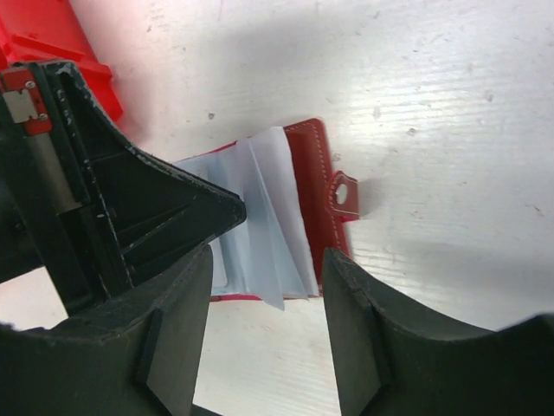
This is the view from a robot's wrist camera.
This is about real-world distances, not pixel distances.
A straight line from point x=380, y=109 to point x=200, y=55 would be 0.131 meters long.
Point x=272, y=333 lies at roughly 0.253 meters from the camera.
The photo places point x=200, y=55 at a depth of 0.255 meters.
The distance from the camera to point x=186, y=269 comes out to 0.112 meters.
